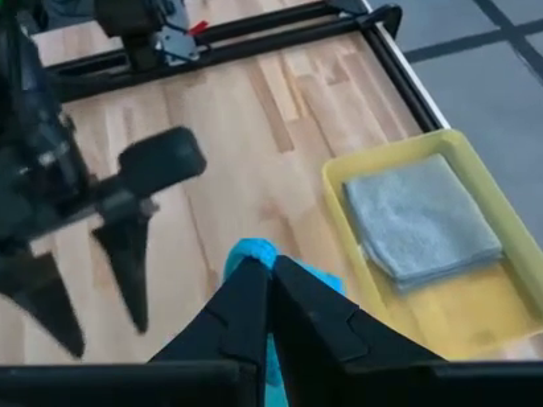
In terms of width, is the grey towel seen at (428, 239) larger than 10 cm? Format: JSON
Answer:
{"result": true}
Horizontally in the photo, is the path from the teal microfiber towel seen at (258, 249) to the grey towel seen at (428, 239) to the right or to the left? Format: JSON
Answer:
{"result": "right"}
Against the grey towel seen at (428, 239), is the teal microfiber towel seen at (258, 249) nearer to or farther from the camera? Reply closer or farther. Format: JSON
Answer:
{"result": "closer"}
